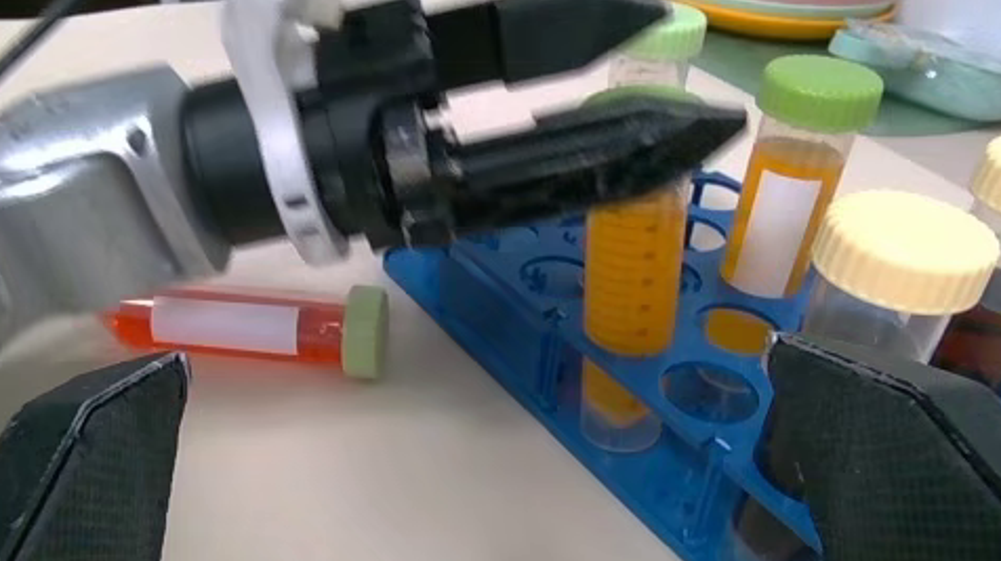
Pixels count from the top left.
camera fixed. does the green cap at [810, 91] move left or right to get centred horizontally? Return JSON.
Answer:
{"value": "left"}
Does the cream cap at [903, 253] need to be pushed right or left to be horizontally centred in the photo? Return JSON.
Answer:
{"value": "left"}
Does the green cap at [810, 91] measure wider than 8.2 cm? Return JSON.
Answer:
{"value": false}
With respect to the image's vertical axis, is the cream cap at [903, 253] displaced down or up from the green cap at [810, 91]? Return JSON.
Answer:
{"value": "down"}
